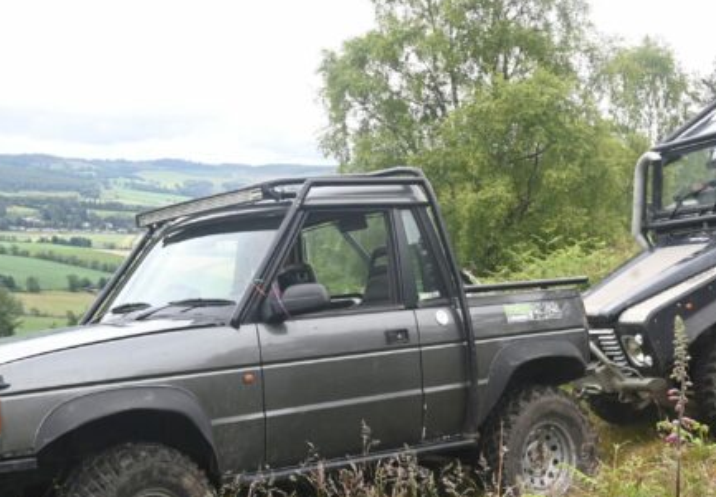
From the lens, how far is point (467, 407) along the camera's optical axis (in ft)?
19.9

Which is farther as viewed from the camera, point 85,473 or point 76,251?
point 76,251

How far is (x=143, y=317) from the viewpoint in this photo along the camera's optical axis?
18.5 feet

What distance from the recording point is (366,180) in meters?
6.22

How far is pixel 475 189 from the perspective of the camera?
95.3 feet

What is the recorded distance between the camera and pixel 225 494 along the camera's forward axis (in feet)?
17.5

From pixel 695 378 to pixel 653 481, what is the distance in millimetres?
3786

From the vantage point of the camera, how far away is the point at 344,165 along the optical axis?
3233 centimetres

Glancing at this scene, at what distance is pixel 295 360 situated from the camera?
214 inches

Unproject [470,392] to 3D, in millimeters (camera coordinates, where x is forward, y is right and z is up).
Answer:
(6061, 721, -923)

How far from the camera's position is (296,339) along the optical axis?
5.49 m

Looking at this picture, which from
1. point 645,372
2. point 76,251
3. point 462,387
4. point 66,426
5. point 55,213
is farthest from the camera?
point 55,213

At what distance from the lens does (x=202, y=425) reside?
195 inches

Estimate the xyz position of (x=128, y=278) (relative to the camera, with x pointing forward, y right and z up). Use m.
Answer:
(6.40, -1.48, -0.20)

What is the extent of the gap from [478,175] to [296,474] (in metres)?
24.1

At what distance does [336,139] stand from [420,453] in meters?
27.1

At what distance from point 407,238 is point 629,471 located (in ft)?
7.11

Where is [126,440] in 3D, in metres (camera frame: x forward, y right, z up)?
(4.92, -1.16, -0.97)

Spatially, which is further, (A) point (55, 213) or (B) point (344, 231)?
(A) point (55, 213)

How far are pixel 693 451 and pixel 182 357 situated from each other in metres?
3.58

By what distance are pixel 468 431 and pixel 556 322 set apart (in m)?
1.06

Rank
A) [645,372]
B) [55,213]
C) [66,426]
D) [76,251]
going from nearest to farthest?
1. [66,426]
2. [645,372]
3. [76,251]
4. [55,213]

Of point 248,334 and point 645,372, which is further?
point 645,372
